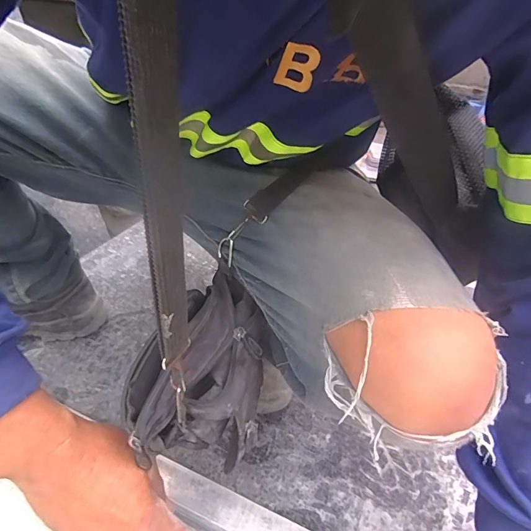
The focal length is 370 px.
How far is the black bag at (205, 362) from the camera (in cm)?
32.4
